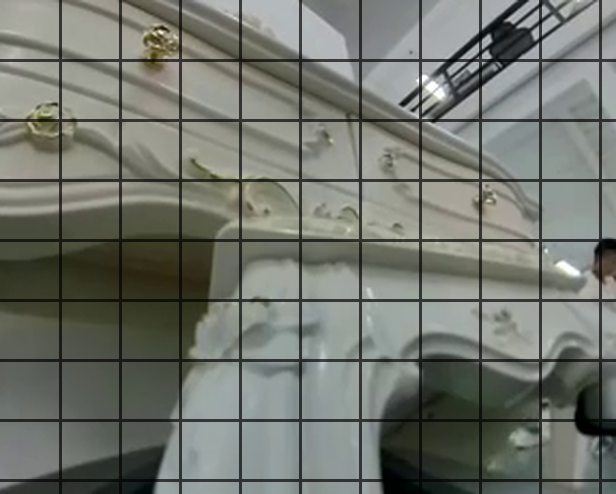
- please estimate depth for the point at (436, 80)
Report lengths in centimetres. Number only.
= 350.1
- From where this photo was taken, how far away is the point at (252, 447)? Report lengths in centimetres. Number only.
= 5.1
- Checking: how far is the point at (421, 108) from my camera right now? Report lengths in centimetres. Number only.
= 350.3
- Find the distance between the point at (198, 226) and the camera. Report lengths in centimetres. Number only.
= 19.9
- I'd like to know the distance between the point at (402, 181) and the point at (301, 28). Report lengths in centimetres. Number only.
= 120.9
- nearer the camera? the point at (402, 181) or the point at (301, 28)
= point at (402, 181)
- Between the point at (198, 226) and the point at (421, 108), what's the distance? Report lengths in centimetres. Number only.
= 389.1
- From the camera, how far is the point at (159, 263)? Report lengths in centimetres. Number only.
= 43.0
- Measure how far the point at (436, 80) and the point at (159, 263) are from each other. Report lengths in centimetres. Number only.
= 401.1
